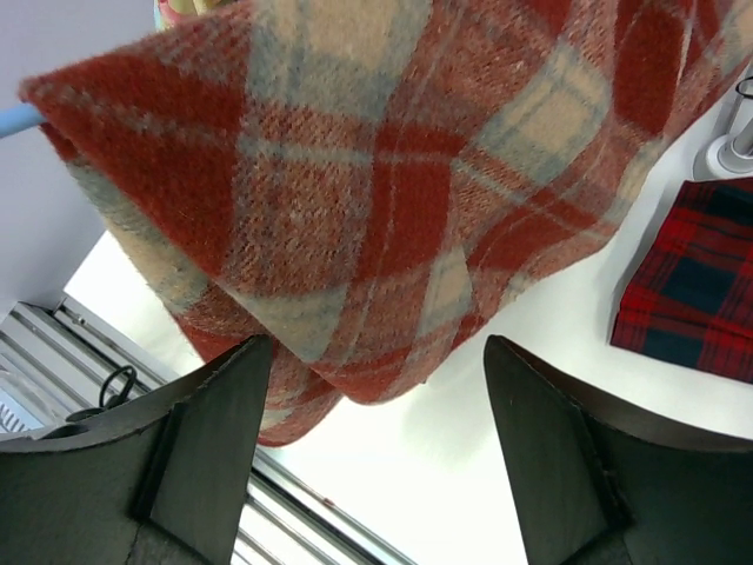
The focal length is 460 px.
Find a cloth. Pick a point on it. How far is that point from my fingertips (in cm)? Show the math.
Where the fingertips would meet: at (375, 347), depth ≈ 14.9 cm
Cloth: at (686, 305), depth ≈ 38.4 cm
Ahead = object depth - fingertip depth = 38.4 - 14.9 = 23.5 cm
Right of the fingertips ≈ 25.9 cm
Down from the fingertips ≈ -0.4 cm
Distance = √(ahead² + right² + down²) = √(23.5² + 25.9² + (-0.4)²) = 35.0 cm
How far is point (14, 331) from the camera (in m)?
0.579
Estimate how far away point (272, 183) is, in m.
0.112
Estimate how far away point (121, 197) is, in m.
0.095
